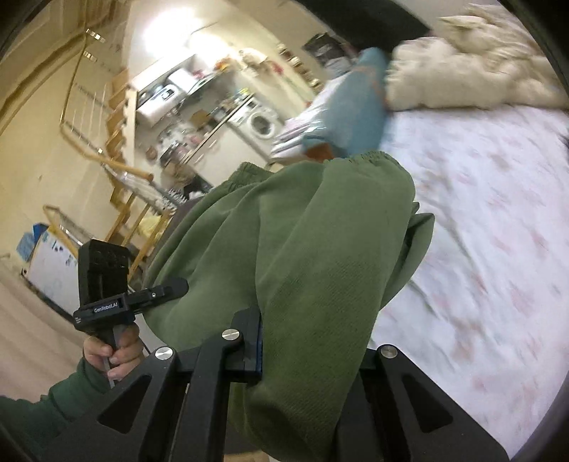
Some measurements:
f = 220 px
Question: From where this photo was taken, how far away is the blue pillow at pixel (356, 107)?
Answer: About 44.4 cm.

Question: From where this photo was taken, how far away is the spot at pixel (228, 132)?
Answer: About 231.7 cm.

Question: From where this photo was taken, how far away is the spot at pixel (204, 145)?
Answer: About 215.6 cm.

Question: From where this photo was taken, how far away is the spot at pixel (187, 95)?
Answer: About 217.9 cm.

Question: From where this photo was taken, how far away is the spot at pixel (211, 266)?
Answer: About 18.0 cm.

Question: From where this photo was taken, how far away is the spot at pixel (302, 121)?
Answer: About 78.1 cm.

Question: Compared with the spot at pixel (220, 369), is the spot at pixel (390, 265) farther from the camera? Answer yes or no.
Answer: yes

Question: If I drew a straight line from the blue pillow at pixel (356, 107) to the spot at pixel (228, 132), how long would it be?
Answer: It comes to 221.4 cm.

